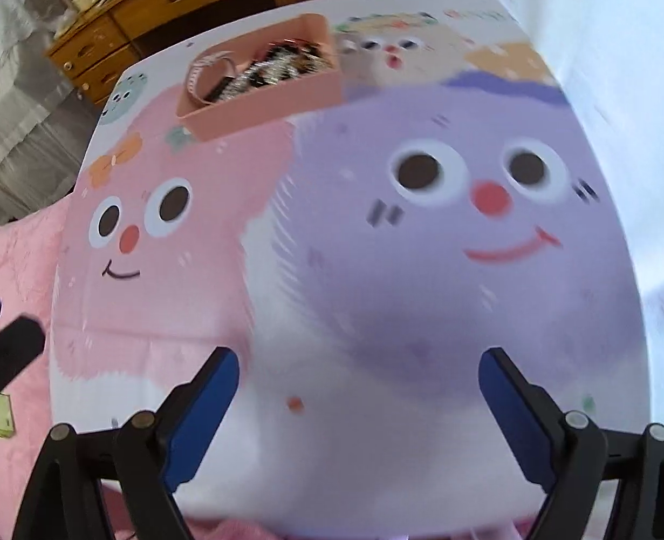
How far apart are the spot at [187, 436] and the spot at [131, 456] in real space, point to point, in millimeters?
roughly 19 millimeters

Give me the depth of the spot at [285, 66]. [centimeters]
roughly 30.8 centimeters

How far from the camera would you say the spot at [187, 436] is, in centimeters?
roughly 7.5 centimeters

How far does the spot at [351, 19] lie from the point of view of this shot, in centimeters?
roughly 35.1 centimeters

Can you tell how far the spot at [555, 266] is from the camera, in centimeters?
roughly 22.1 centimeters

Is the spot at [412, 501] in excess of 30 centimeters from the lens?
no

